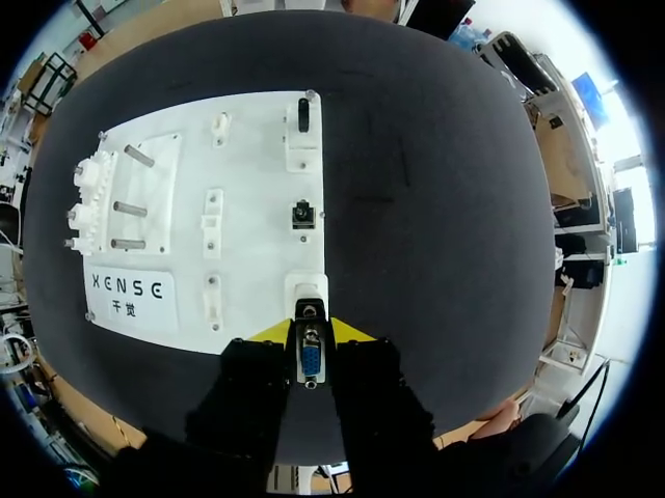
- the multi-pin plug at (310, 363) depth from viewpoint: 9.2 cm
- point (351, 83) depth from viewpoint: 20.0 cm
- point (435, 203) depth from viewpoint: 20.4 cm
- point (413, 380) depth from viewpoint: 19.6 cm
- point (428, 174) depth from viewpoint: 20.5 cm
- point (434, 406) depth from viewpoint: 20.0 cm
